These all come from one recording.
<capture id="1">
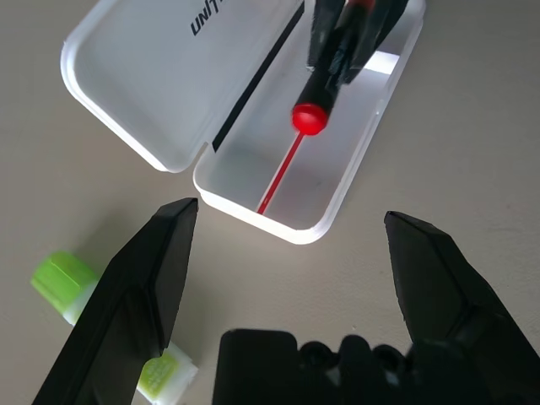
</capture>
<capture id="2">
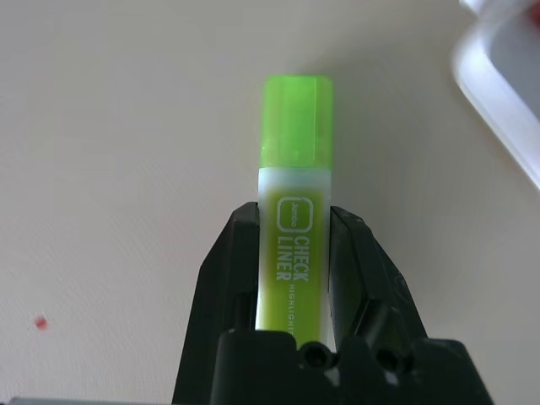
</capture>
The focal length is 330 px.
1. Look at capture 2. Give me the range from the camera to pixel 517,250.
Its depth is about 117 mm.
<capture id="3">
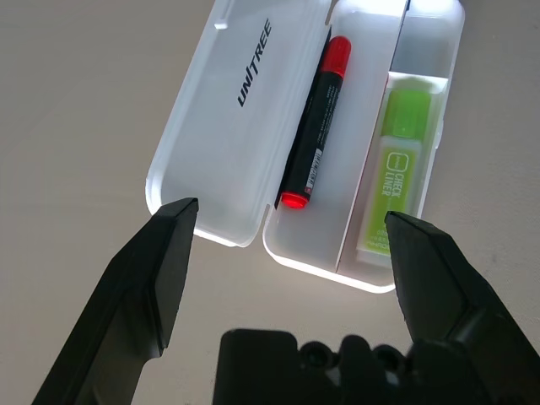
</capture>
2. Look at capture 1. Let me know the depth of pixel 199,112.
204 mm or so.
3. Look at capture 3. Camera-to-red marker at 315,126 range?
Its depth is about 217 mm.
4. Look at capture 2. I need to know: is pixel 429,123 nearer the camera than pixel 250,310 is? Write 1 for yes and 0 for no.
0
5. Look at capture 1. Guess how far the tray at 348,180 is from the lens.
It's 195 mm away.
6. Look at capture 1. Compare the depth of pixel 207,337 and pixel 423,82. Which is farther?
Farther: pixel 423,82
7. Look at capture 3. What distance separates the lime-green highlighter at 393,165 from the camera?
Estimated at 202 mm.
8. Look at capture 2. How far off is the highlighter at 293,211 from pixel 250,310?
Straight line: 37 mm.
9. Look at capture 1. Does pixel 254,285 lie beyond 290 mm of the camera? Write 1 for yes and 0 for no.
0
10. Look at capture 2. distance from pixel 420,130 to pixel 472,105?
Around 20 mm.
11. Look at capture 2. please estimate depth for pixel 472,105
Pixel 472,105 sits about 122 mm away.
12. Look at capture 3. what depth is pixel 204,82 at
Pixel 204,82 sits about 156 mm away.
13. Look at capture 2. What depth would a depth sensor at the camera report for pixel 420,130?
Roughly 125 mm.
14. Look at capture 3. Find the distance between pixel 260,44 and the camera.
Looks like 187 mm.
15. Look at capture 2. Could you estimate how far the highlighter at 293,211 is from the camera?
It's roughly 103 mm from the lens.
